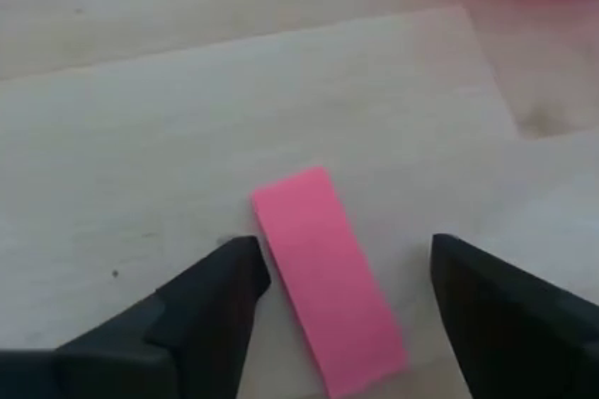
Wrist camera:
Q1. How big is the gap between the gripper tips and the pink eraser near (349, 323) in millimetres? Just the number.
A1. 20

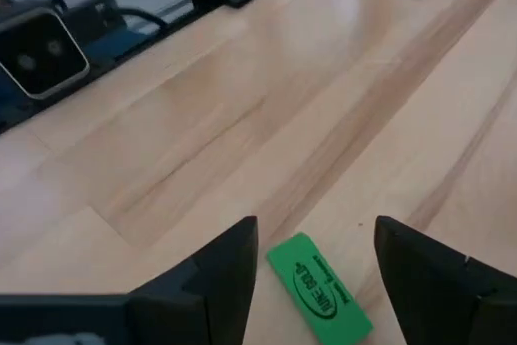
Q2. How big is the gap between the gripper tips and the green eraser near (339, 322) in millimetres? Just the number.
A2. 38

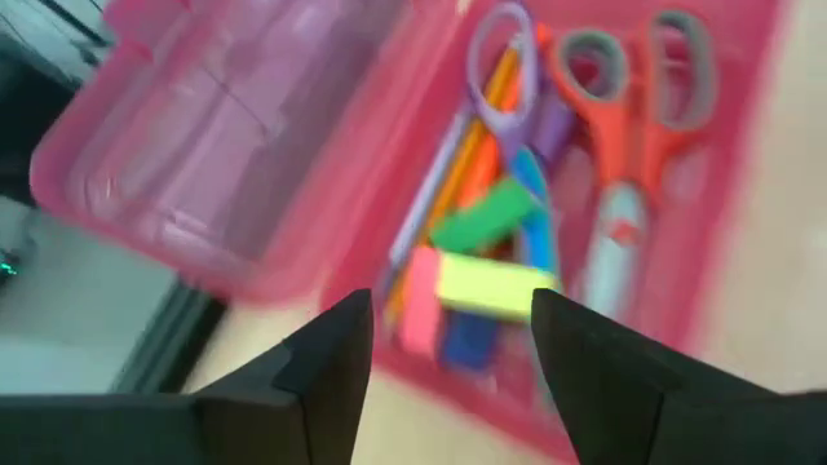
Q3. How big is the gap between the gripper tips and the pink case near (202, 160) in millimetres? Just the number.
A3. 177

